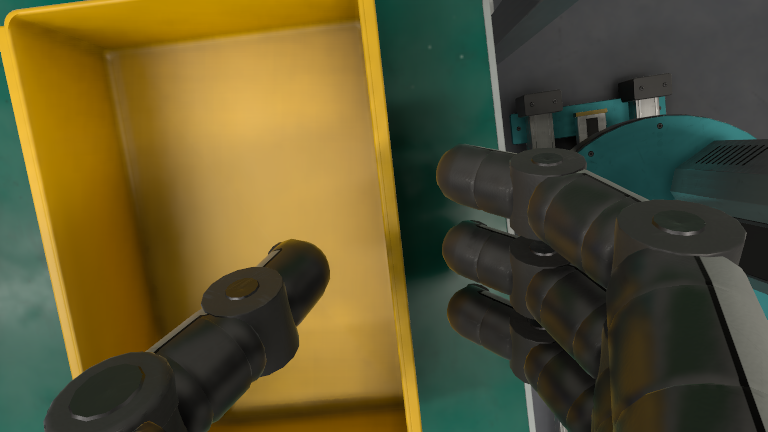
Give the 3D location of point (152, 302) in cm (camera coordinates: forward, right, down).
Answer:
(20.3, -10.0, 3.8)

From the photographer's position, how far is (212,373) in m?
0.095

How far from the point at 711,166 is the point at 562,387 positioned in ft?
2.137

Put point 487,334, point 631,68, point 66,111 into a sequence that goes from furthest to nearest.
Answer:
point 631,68, point 66,111, point 487,334

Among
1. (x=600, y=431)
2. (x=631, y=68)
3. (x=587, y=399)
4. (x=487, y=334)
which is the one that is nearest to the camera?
(x=600, y=431)

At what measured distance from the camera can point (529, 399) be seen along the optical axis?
20.9 cm

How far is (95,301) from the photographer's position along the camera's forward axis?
16.7cm

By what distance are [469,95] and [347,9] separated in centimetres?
5.8

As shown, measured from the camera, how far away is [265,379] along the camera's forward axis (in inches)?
8.18

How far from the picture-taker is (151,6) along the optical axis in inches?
5.76

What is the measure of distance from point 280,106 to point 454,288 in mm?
106

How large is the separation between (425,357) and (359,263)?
0.052m

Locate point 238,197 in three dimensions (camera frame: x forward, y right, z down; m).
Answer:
(0.196, -0.061, -0.008)

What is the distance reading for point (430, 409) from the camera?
21.1 cm

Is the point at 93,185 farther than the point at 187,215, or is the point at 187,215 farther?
the point at 187,215

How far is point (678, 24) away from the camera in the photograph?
89.4 cm

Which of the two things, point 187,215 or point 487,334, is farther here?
point 187,215

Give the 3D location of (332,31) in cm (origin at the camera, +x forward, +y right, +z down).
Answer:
(18.6, -2.1, -7.4)

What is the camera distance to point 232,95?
19.0 cm

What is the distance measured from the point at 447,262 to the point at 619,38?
95.2 cm

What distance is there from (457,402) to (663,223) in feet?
0.525

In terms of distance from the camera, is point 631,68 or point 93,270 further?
point 631,68

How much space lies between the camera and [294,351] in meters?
0.117
